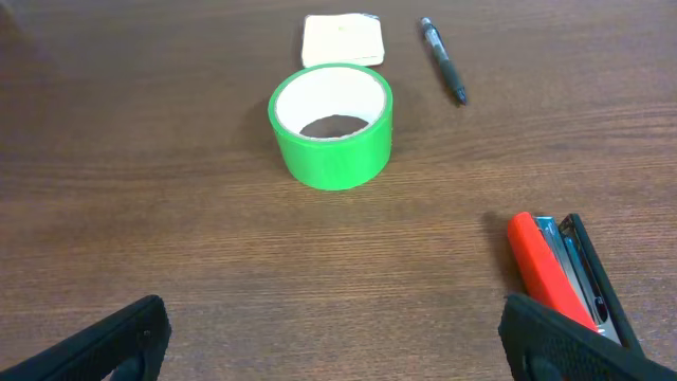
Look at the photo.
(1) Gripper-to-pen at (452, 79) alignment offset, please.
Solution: 0.102 metres to the right, 0.026 metres up.
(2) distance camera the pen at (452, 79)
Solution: 0.311 metres.
